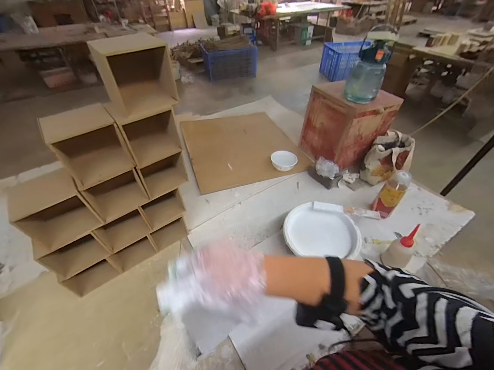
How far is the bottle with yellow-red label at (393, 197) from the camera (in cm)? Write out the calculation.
Edge pixels: (408, 172), (380, 217)
True size ≈ 18.7 cm
Apparent size = √((408 - 380)² + (217 - 172)²) = 53 px
Focal length ≈ 220 px
Depth = focal length × true size / apparent size = 220 × 18.7 / 53 = 77.6 cm
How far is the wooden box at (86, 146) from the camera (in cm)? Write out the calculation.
Edge pixels: (69, 110), (101, 183)
True size ≈ 17.0 cm
Apparent size = √((101 - 69)² + (183 - 110)²) = 80 px
Depth = focal length × true size / apparent size = 220 × 17.0 / 80 = 46.8 cm
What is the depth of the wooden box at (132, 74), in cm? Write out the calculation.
Edge pixels: (125, 35), (142, 112)
True size ≈ 15.8 cm
Apparent size = √((142 - 125)² + (112 - 35)²) = 79 px
Depth = focal length × true size / apparent size = 220 × 15.8 / 79 = 44.0 cm
